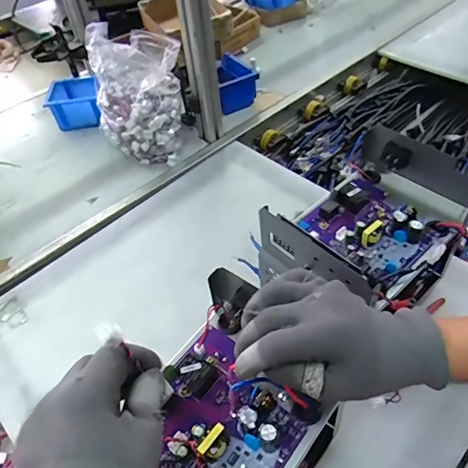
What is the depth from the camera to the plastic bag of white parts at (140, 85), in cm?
78.0
